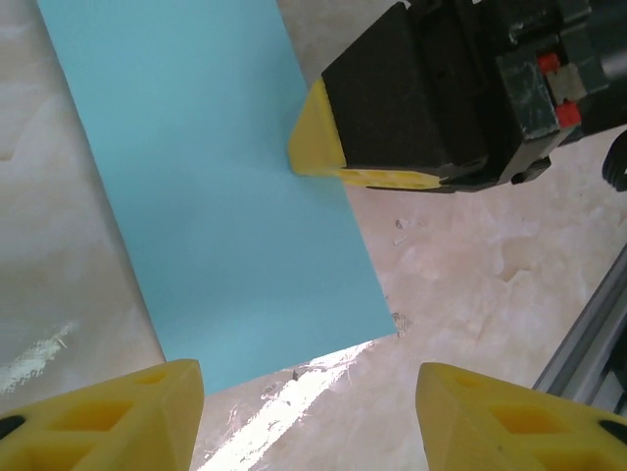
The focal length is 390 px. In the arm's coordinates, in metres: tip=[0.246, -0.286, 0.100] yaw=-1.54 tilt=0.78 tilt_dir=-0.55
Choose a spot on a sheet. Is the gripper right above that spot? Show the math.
Sheet: pixel (196, 177)
Going straight down, the gripper lands at: (216, 347)
Gap right in the picture ≈ -0.014 m
Gap up in the picture ≈ 0.075 m
Picture right, in the arm's axes = (cos(yaw), sin(yaw)) = (cos(-1.54), sin(-1.54)) = (0.031, -1.000)
Picture up, in the arm's axes = (-sin(yaw), cos(yaw)) = (1.000, 0.031)
Move = gap right · picture right + gap up · picture up = -0.014 · (0.031, -1.000) + 0.075 · (1.000, 0.031) = (0.075, 0.016) m
Target = tip + move = (0.246, -0.286) + (0.075, 0.016) = (0.321, -0.270) m
Distance to move = √(0.075² + 0.016²) = 0.077 m
Lined up (within 0.02 m)? 0.077 ≥ 0.02, so no
